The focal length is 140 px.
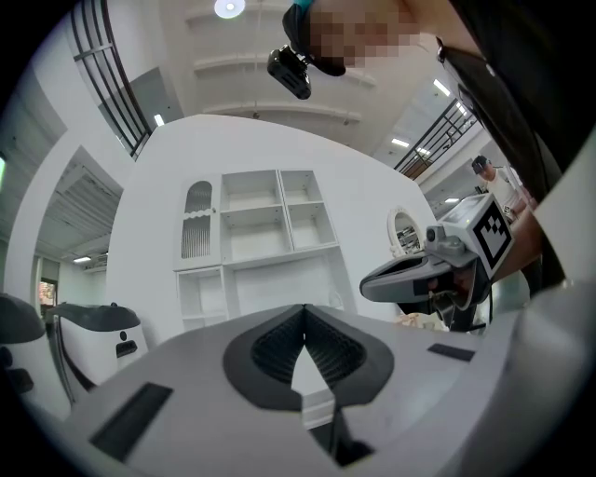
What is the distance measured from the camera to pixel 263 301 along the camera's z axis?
35.55 inches

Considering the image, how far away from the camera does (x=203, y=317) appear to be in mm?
587

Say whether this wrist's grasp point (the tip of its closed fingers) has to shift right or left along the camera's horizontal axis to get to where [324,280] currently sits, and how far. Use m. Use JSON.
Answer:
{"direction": "right", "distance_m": 0.173}

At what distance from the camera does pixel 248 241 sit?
100.6cm

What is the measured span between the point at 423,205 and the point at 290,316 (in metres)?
2.455

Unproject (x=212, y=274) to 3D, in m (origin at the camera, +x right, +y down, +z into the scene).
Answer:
(-0.565, 0.238, 0.809)

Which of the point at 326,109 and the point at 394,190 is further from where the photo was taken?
the point at 326,109

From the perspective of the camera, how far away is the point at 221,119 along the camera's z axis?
150.5 cm

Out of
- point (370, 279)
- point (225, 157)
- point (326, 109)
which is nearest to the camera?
point (370, 279)

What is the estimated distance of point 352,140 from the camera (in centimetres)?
468.8

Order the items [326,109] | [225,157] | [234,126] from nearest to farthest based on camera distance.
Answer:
1. [225,157]
2. [234,126]
3. [326,109]

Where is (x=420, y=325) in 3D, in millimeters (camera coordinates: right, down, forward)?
(813, 599, 691)

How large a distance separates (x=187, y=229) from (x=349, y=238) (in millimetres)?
1196

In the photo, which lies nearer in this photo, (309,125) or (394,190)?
(394,190)

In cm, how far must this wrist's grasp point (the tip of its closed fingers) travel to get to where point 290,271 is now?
92.2

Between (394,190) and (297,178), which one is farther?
(394,190)

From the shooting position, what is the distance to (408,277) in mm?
128

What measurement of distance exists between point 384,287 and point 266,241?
95.9 centimetres

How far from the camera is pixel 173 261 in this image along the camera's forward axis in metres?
0.627

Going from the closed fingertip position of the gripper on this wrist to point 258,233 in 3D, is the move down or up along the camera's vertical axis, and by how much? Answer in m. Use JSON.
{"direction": "up", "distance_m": 0.085}

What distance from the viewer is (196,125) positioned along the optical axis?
140.5 cm

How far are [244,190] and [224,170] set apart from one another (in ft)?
1.264

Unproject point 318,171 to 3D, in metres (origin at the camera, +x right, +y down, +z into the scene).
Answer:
(0.184, -0.694, 1.404)

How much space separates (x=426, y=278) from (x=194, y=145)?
83.18 inches

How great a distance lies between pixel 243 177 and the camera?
962mm

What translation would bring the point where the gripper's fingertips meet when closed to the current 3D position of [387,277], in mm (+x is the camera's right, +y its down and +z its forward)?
(93, -7, 36)

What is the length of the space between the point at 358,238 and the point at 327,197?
0.469m
